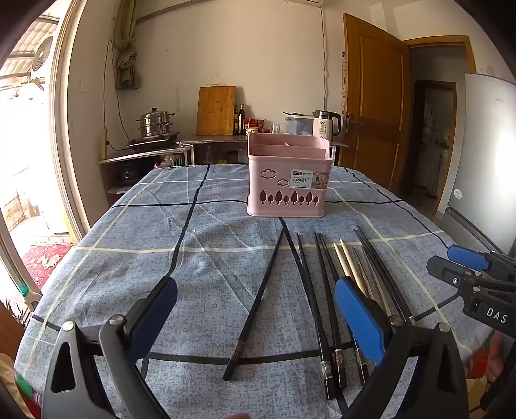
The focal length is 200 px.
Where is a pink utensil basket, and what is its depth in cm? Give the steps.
Pixel: (289, 168)
Edge pixels: (249, 174), (329, 176)
Apparent size = √((329 - 249)² + (176 - 174)²) = 80 px
Physical size ≈ 13.7 cm
Depth = focal length × physical size / apparent size = 200 × 13.7 / 80 = 34.2 cm
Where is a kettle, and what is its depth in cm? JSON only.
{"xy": [323, 122], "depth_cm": 118.7}
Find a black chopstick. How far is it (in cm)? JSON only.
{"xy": [239, 348], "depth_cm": 14.5}
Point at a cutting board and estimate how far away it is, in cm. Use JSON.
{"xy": [215, 109], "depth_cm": 140.8}
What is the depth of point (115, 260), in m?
0.230
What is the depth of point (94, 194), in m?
1.055
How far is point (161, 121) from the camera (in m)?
1.181
